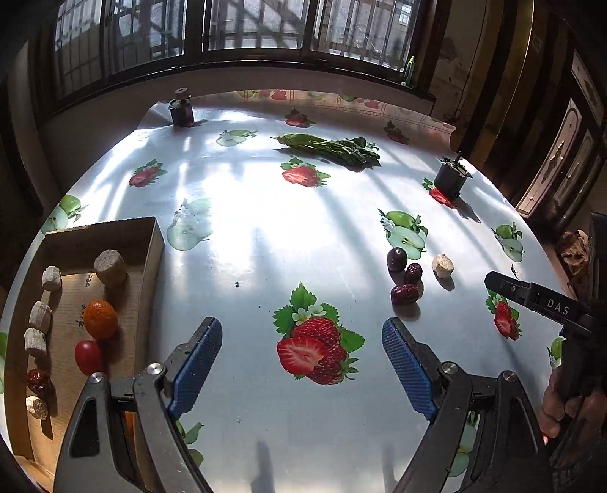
### Checking: how far is the spot at (344,85) from my camera right now?
[A] 96cm [B] 284cm [C] 488cm [D] 165cm
A

### Of the spot at (267,211) and the spot at (383,412), which is a longer way from the camera?
[A] the spot at (383,412) [B] the spot at (267,211)
B

### which is nearer, the spot at (364,410) or the spot at (411,142)
[A] the spot at (364,410) [B] the spot at (411,142)
A

### How far from the camera would you say the spot at (328,382) is?
[A] 25cm [B] 16cm
B

